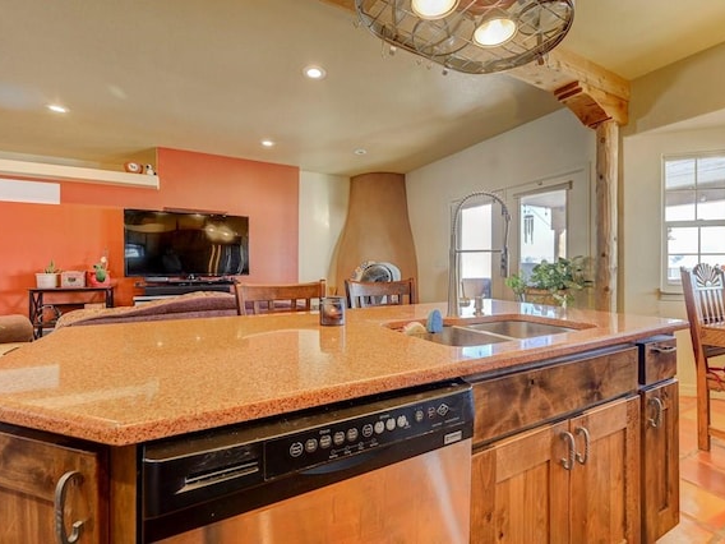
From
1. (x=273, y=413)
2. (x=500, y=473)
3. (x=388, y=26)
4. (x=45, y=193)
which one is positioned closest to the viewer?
(x=273, y=413)

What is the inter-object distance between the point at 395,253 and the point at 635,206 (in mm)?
3457

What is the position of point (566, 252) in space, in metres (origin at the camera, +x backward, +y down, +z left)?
(-3.82, -0.20, -2.07)

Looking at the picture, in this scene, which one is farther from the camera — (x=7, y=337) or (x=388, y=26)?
(x=7, y=337)

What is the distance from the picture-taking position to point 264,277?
576 centimetres

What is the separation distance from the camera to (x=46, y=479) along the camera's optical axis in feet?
2.04

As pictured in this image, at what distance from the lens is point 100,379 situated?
2.46 ft

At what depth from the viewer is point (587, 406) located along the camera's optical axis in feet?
3.78

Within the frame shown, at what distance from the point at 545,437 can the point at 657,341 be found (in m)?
0.68

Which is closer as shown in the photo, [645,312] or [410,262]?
[645,312]

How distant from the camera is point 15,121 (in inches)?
161

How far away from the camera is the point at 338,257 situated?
6474 mm

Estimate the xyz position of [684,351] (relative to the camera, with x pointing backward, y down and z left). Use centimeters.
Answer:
(-314, 67, -271)

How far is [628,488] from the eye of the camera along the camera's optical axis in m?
1.25

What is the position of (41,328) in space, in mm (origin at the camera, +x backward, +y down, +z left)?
(-4330, 635, 3595)

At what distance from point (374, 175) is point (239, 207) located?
2.24 metres

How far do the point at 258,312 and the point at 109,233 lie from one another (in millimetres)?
4213

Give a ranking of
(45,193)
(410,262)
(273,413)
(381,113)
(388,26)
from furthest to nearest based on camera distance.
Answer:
(410,262)
(45,193)
(381,113)
(388,26)
(273,413)

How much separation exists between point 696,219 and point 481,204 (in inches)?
89.4

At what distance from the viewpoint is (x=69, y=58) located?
291 cm

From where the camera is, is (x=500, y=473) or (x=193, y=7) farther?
(x=193, y=7)

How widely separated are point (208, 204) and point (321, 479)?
5254 mm

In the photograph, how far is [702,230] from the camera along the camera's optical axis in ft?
10.4
